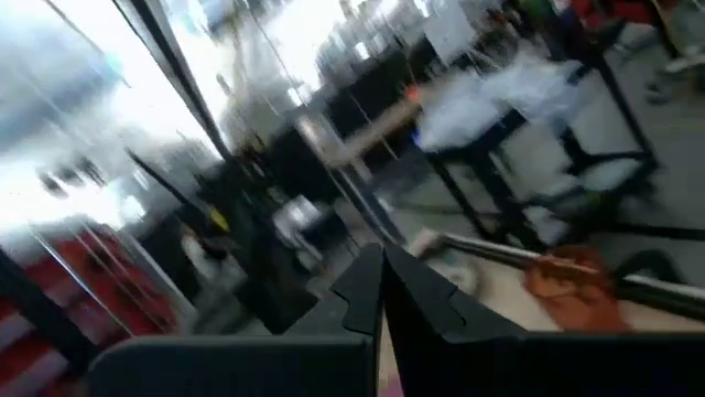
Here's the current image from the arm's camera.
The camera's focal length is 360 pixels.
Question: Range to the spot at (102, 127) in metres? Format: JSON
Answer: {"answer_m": 2.84}

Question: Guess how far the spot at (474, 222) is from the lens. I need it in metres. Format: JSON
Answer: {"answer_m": 1.78}

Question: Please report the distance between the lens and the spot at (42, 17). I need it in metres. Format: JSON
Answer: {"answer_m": 2.55}

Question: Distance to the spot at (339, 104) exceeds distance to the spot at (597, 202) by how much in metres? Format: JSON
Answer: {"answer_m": 1.40}

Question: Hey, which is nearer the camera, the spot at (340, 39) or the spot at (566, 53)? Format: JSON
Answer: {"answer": "spot at (566, 53)"}

